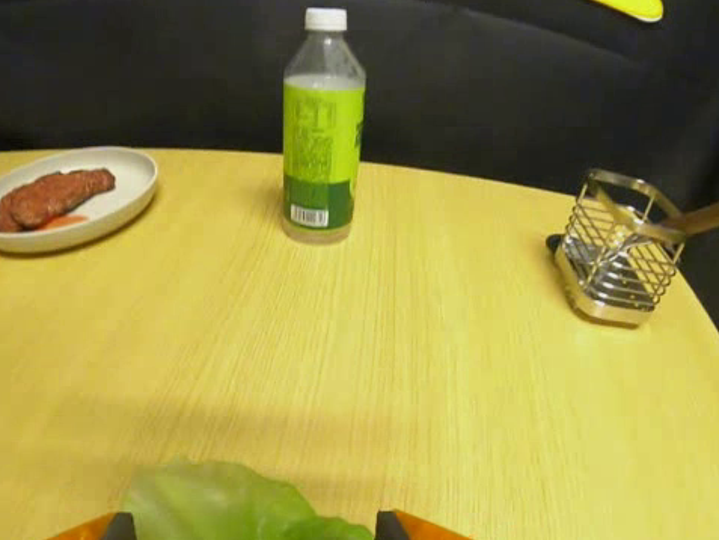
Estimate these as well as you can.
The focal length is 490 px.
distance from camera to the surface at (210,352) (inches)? 11.8 inches
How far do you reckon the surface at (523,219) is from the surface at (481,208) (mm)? 46 millimeters
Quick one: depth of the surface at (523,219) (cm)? 49.3 centimeters
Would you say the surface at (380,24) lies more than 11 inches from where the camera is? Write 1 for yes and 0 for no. 1
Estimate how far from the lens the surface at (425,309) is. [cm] 35.7 centimeters
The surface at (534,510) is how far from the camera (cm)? 22.8 centimeters
